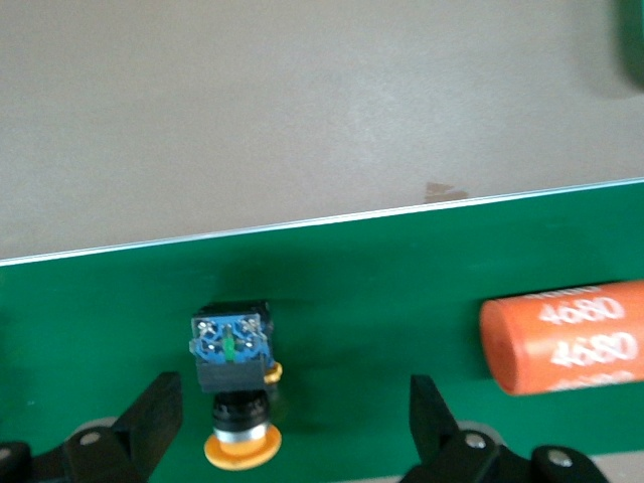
Seen from the camera, the surface at (550, 368) lies at a depth of 17.8 cm.
From the viewpoint of this photo, the yellow button at (234, 358) is 17.9 cm away.
Straight-line distance, the surface at (78, 154) to the surface at (550, 368): 32.0 cm.
